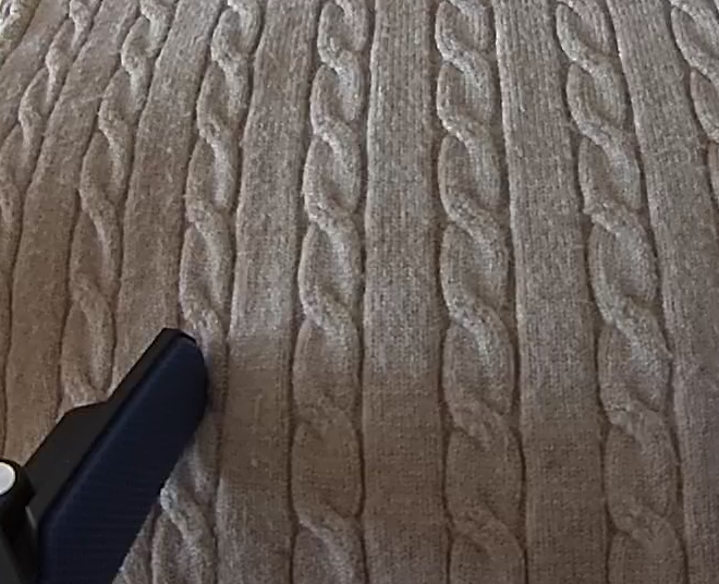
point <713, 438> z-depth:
103 mm
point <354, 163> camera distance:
133 mm
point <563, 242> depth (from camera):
120 mm
